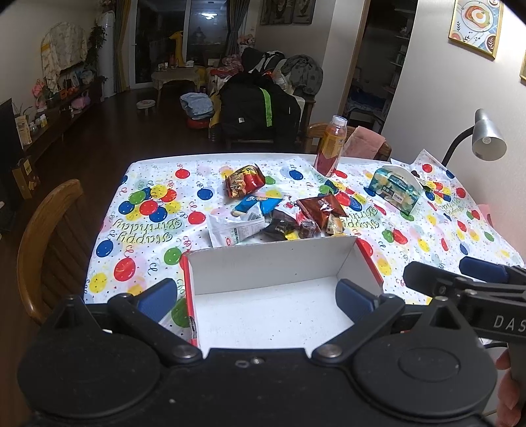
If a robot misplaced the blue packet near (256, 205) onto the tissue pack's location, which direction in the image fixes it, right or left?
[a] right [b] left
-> [b]
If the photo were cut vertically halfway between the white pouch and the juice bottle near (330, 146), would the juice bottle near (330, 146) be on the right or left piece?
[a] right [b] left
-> [a]
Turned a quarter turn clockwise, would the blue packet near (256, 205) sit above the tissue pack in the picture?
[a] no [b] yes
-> [b]
